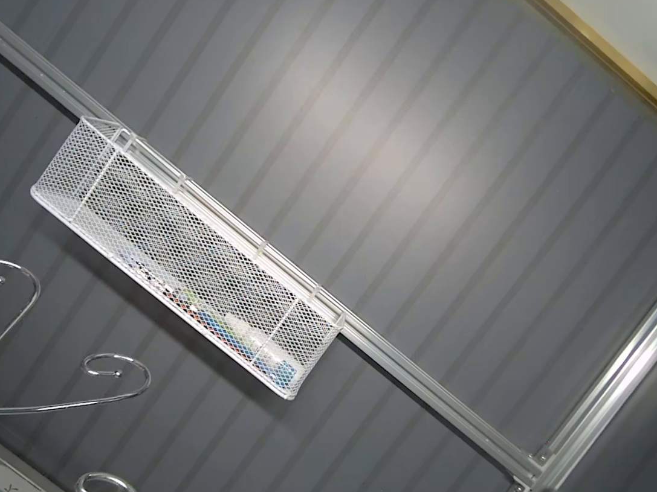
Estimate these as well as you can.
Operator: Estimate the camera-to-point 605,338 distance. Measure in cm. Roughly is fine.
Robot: 61 cm
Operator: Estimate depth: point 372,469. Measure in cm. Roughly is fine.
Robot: 61 cm
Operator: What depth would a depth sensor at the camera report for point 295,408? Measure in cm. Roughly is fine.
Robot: 61 cm
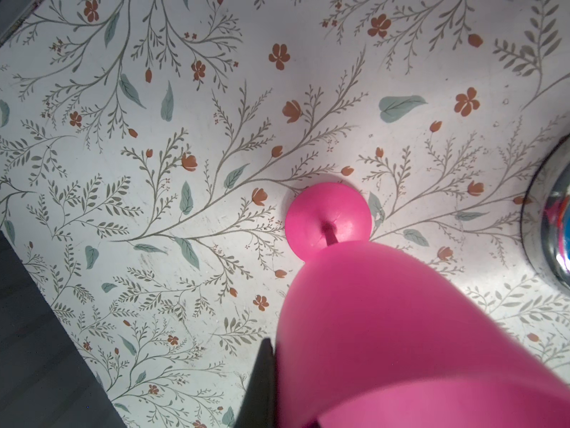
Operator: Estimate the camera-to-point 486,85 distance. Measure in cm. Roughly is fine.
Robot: 17 cm
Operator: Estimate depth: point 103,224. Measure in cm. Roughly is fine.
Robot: 26 cm
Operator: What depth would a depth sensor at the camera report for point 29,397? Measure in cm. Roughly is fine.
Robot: 30 cm
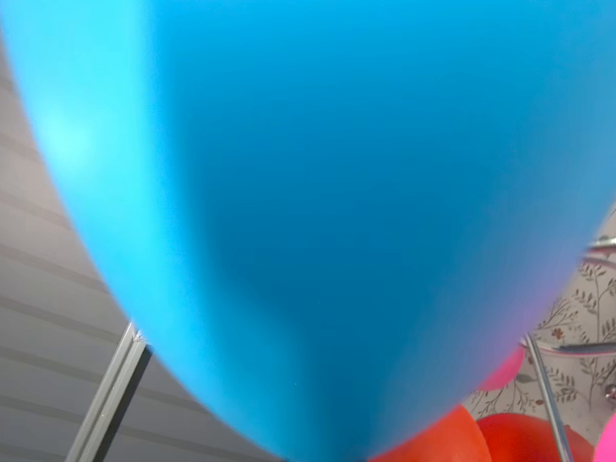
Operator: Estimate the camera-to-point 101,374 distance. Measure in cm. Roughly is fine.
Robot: 47 cm
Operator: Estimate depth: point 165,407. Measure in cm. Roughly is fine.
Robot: 50 cm
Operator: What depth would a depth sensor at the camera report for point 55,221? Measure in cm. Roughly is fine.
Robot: 45 cm
